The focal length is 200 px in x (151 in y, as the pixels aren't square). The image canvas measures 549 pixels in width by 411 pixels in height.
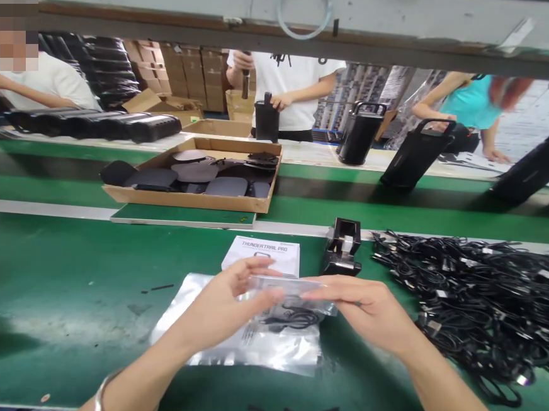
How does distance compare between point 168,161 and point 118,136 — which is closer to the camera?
point 168,161

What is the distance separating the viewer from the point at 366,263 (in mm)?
373

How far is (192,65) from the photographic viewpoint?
3403mm

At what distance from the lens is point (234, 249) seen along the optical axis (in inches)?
14.51

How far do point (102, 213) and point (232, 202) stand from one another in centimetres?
30.5

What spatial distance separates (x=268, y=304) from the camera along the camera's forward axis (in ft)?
0.610

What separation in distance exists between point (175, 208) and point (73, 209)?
0.873ft

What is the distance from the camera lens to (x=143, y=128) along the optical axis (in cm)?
80.3

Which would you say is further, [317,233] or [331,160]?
[331,160]

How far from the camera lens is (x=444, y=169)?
2.648ft

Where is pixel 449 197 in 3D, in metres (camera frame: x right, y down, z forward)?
(0.645, -0.041, 0.673)

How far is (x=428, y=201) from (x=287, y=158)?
594 mm

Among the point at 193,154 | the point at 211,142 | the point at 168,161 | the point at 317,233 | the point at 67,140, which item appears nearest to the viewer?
the point at 317,233

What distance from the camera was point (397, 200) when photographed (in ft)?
2.350

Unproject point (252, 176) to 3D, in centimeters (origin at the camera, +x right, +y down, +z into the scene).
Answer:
(-5.5, -9.8, 49.6)

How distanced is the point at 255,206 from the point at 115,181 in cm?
32.5

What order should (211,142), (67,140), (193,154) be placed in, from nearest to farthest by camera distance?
1. (193,154)
2. (211,142)
3. (67,140)

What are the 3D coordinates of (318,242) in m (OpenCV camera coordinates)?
(0.093, 0.103, 0.408)

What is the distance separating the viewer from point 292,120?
892mm

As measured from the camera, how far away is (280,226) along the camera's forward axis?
1.525ft

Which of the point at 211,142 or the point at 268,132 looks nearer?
the point at 211,142

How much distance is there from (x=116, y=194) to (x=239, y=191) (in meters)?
0.251

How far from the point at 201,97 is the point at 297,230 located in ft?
16.277
